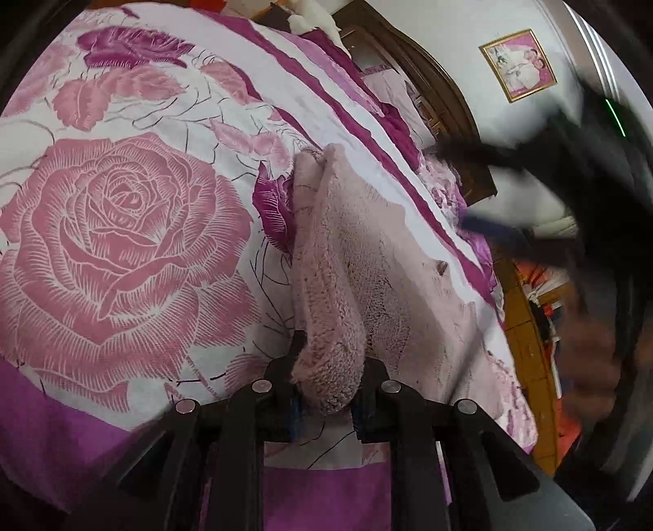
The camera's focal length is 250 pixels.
Q: Looking at this photo, what's the depth of point (171, 370)? [metres] Digits only.
A: 0.066
Q: How far does the camera sit from point (322, 101)? [metres] Digits only.
A: 0.343
Q: Say how far point (266, 192) is from point (281, 314). [metres] Digits only.
A: 0.071
Q: Find the distance between point (222, 317) and the camera. [metres] Digits only.
A: 0.089
Q: Find the distance between point (466, 183) and point (263, 226). [metres] Digits only.
A: 2.278
